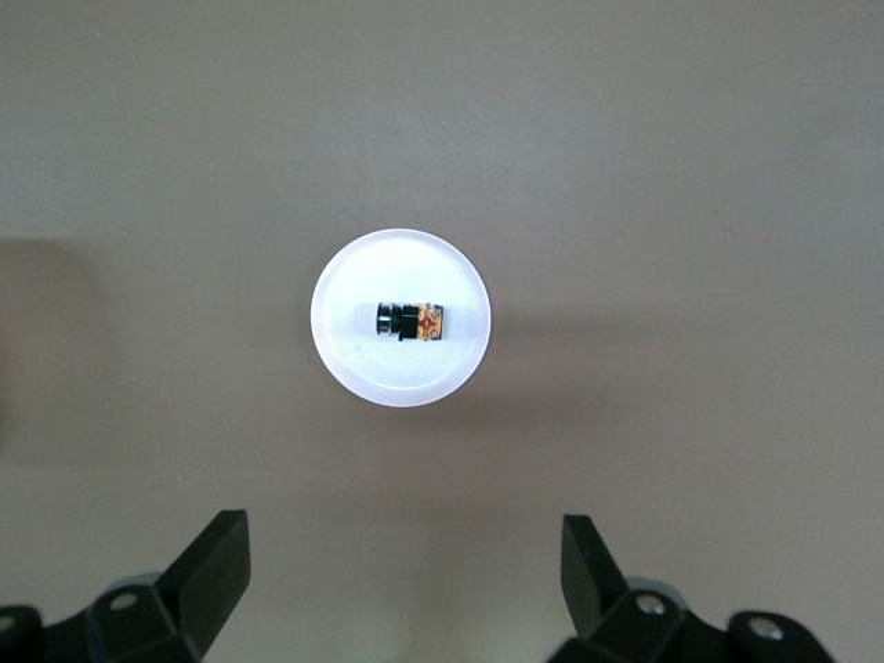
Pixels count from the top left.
If the gripper moved straight forward, would it pass the orange switch @ (410, 322) at a distance of more than 50 mm?
=> no
Gripper fingertips to the white plate @ (401, 394), straight line: more than 700 mm?
=> no
